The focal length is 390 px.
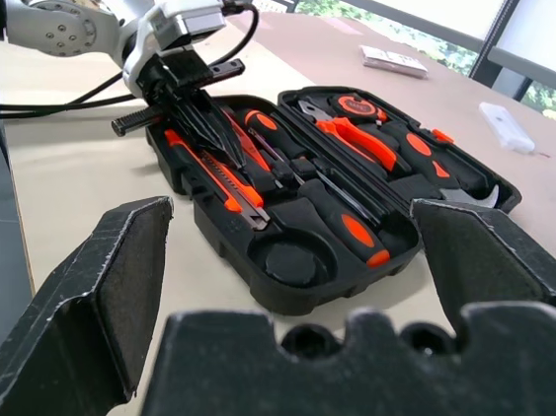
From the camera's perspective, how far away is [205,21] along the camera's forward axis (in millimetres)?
258

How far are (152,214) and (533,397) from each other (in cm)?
7.4

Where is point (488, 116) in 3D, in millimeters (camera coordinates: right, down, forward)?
(323, -140, 595)

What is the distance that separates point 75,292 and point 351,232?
23.2 centimetres

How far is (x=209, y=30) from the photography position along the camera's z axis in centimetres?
26.3

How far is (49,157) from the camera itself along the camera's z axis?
0.306 meters

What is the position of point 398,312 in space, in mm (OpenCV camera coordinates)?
(79, 69, 258)

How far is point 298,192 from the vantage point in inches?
12.27

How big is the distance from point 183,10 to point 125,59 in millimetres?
90

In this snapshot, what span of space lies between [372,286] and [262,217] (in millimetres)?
90

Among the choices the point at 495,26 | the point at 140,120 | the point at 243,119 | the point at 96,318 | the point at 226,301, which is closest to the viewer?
the point at 96,318

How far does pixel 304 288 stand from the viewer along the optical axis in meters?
0.246

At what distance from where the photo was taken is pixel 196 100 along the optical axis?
31.4 centimetres

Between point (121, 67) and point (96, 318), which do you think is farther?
point (121, 67)

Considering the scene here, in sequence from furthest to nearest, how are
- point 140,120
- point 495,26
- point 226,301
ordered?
point 495,26
point 140,120
point 226,301

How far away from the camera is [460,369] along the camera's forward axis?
45 millimetres

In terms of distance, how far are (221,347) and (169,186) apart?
0.897 ft

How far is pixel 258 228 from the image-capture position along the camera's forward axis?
0.269m

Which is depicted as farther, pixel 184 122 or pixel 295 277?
pixel 184 122

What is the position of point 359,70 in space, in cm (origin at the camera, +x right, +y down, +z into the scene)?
(14.0, -23.5, 65.7)

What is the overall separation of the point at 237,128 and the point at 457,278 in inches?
11.71

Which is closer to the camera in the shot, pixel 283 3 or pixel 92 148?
pixel 92 148

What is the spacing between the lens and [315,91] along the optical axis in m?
0.449
